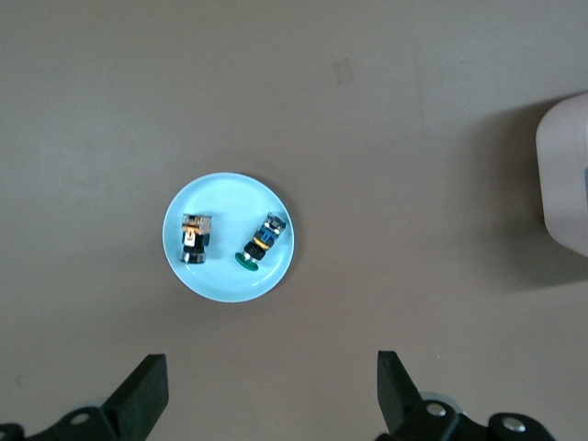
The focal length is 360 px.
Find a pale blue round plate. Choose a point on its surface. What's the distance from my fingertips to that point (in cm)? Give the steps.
Where the fingertips would meet: at (274, 359), depth ≈ 16.4 cm
Pale blue round plate: at (237, 201), depth ≈ 50.2 cm
Ahead = object depth − fingertip depth = 50.2 − 16.4 = 33.8 cm
Right of the fingertips ≈ -7.3 cm
Down from the fingertips ≈ -9.4 cm
Distance = √(ahead² + right² + down²) = √(33.8² + (-7.3)² + (-9.4)²) = 35.8 cm
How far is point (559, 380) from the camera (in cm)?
53.1
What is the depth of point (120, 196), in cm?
51.2
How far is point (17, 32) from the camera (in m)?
0.477
